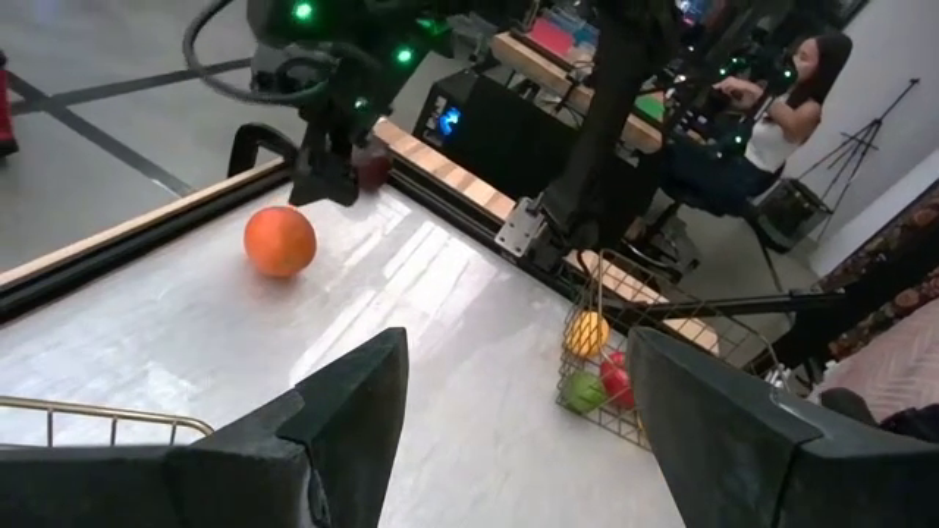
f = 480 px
Distance from camera: which is greater, the orange near (279, 229) or the round red toy tomato near (614, 376)?
Of the two, the orange near (279, 229) and the round red toy tomato near (614, 376), the farther is the round red toy tomato.
Please work out how wide the orange near (279, 229) is. A rough figure will do.
The orange near (279, 229) has a width of 7 cm.
